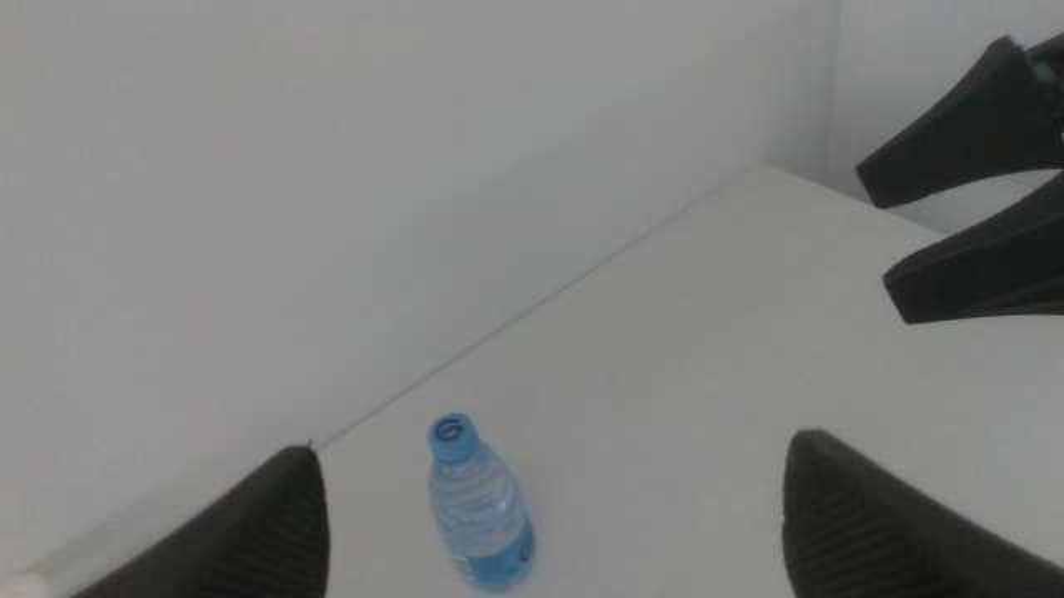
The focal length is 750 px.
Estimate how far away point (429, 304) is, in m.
0.737
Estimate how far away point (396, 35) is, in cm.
58.0
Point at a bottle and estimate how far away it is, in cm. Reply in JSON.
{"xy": [477, 504], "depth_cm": 52.5}
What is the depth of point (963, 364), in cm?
65.9
